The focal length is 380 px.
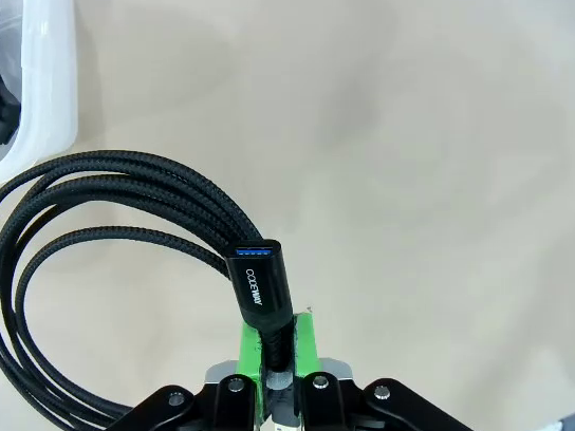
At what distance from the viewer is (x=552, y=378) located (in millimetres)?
387

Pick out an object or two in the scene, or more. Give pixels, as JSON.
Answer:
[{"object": "coiled cable", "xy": [104, 232]}]

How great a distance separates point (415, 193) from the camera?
333mm

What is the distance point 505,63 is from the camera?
0.325 metres

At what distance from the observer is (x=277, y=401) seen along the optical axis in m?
0.130

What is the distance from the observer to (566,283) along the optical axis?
368 millimetres

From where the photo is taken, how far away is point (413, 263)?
34.2cm

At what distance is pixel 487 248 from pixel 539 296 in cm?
10.6

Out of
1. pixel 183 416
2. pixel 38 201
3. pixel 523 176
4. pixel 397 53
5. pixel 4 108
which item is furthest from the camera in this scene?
pixel 523 176

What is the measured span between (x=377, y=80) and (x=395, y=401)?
28.4 centimetres

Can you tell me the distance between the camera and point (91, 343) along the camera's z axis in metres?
0.321

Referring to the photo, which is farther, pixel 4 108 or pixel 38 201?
pixel 4 108

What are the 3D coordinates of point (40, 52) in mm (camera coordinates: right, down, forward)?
(-151, -103, 187)

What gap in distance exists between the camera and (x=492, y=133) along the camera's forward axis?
33.3 cm

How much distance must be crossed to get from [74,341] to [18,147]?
0.214 meters

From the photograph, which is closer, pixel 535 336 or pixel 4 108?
pixel 4 108

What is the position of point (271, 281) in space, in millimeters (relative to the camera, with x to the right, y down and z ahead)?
(-5, 21, 119)

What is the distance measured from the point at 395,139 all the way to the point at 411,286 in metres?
0.137
